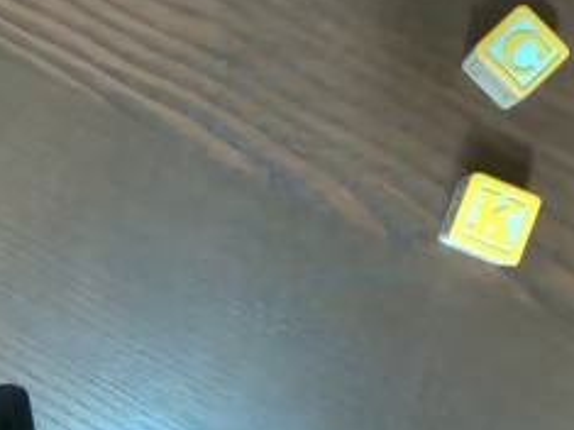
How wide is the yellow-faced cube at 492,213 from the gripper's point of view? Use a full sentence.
To fit around the yellow-faced cube at 492,213, the fingers should spread 33 millimeters.

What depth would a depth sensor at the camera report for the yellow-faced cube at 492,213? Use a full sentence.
The distance between the camera and the yellow-faced cube at 492,213 comes out to 323 millimeters.

